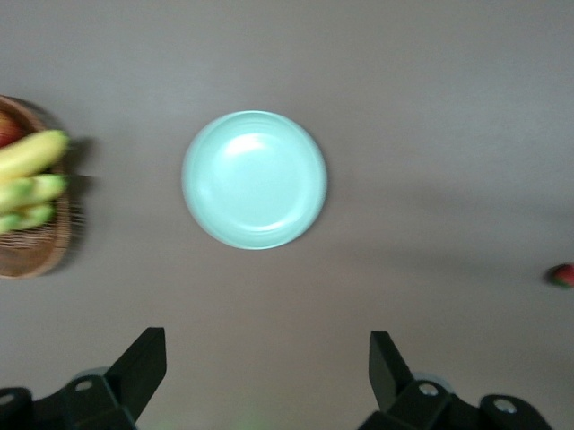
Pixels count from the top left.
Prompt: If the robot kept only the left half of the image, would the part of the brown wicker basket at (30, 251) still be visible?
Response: yes

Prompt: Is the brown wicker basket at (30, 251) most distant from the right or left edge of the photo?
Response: right

